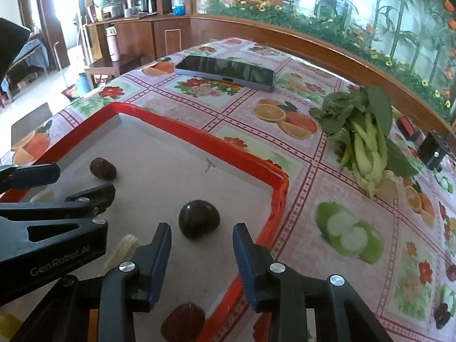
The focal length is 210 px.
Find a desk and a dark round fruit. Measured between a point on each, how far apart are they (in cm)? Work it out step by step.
Desk: at (334, 194), depth ≈ 16.7 cm
Dark round fruit: at (199, 219), depth ≈ 13.1 cm
Gap in the image plane ≈ 13.1 cm
Depth gap = 16.7 − 13.1 = 3.6 cm
Distance = √(gap in the image plane² + depth gap²) = √(13.1² + 3.6²) = 13.6 cm
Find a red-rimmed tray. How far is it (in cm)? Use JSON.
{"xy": [277, 187], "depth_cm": 14.7}
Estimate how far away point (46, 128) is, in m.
0.217
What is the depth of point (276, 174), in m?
0.146
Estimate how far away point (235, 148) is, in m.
0.159
